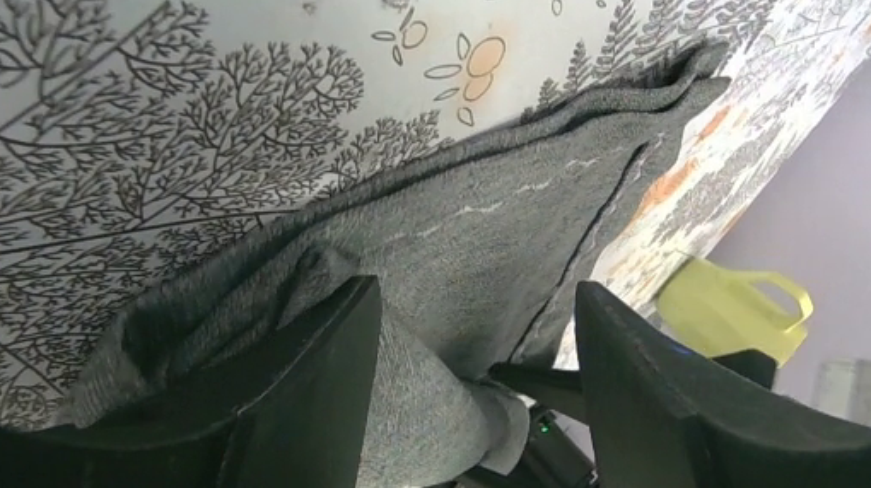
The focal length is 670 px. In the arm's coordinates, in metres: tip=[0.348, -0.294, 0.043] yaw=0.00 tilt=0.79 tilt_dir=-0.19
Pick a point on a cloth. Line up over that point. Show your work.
Cloth: pixel (480, 234)
Going straight down, the gripper lands at: (404, 227)
Error right in the image ≈ 0.025 m
Error up in the image ≈ -0.032 m
Image right, in the arm's axes = (cos(yaw), sin(yaw)) = (cos(0.00), sin(0.00)) = (1.000, 0.000)
Image up, in the arm's axes = (-sin(yaw), cos(yaw)) = (0.000, 1.000)
Move = error right * image right + error up * image up = 0.025 * (1.000, 0.000) + (-0.032) * (0.000, 1.000) = (0.025, -0.032) m
Goal = tip + move = (0.348, -0.294) + (0.025, -0.032) = (0.373, -0.326) m
Length of the move = sqrt(0.025^2 + (-0.032)^2) = 0.041 m
Lined up to begin with (within 0.02 m)? 0.041 >= 0.02, so no
